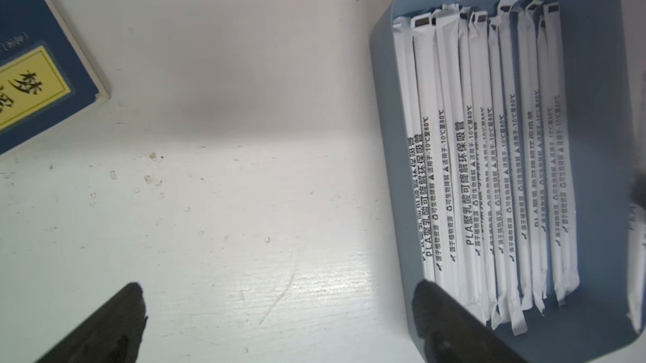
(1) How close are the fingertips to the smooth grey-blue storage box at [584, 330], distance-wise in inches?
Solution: 11.1
